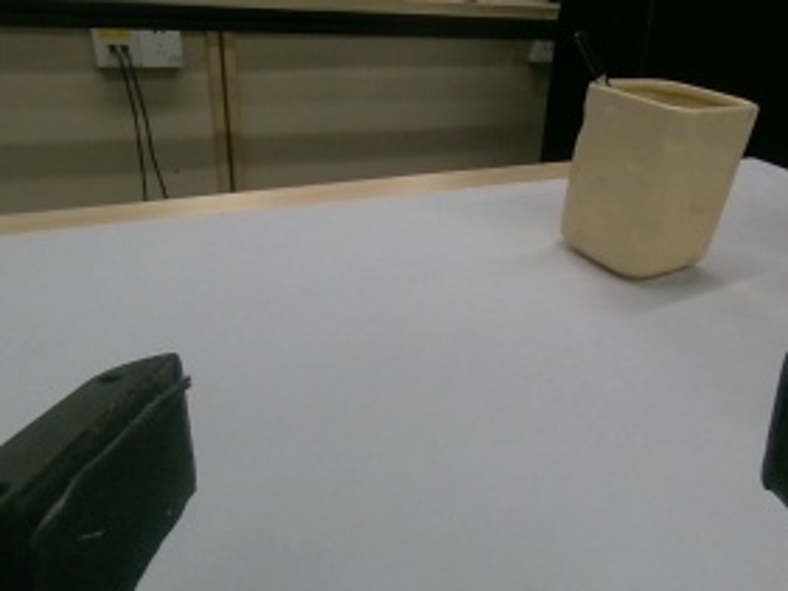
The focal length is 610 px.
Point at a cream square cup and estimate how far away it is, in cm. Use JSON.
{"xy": [666, 133], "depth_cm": 33.8}
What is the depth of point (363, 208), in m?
0.46
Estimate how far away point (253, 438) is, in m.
0.24
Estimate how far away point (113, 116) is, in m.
1.29
